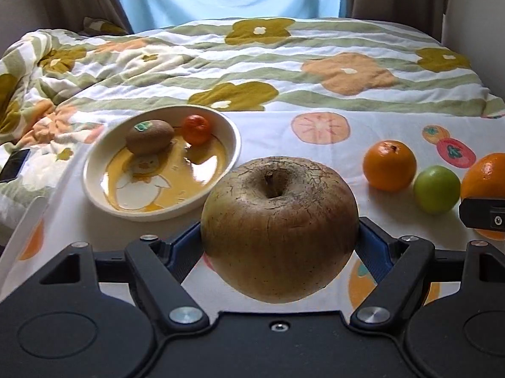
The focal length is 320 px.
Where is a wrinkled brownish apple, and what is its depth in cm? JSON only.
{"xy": [279, 222], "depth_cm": 11.1}
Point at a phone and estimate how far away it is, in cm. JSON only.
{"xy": [9, 172], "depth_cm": 61.3}
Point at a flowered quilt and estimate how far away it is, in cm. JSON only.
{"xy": [59, 86], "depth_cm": 90.1}
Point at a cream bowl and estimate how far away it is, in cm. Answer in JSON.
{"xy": [225, 130], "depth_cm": 38.7}
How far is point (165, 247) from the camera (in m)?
0.107
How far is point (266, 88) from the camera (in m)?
0.852
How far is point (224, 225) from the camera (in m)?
0.116
